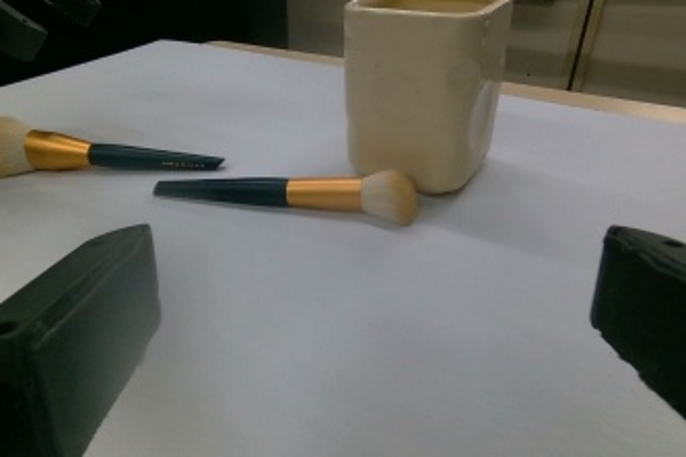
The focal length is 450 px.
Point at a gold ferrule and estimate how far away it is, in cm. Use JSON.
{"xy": [56, 153], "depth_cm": 32.4}
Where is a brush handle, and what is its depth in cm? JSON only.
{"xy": [108, 155], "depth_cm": 32.4}
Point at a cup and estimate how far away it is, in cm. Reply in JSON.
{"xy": [425, 31], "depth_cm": 22.6}
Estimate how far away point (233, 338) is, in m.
0.198
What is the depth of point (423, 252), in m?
0.239
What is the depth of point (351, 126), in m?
0.287
